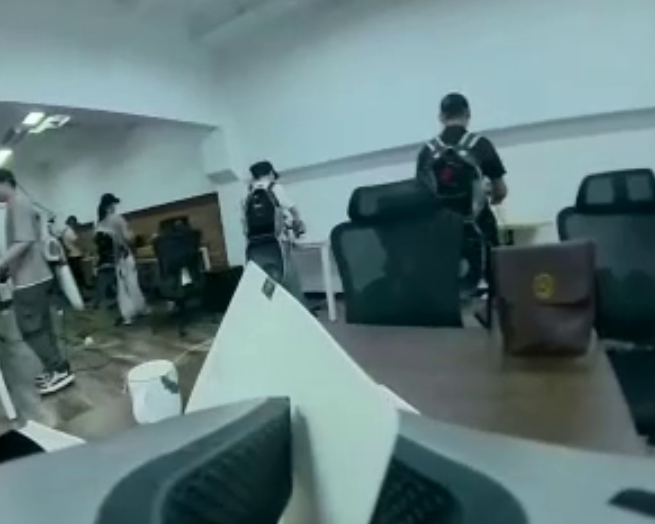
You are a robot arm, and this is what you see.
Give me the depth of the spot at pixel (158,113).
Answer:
281.2 centimeters
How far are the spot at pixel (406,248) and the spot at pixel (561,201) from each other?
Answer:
200.7 centimeters
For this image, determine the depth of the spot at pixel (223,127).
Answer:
355.1 centimeters
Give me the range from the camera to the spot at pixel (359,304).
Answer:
132.3 centimeters
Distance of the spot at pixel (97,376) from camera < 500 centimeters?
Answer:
yes
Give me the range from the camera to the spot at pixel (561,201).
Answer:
243.8 centimeters
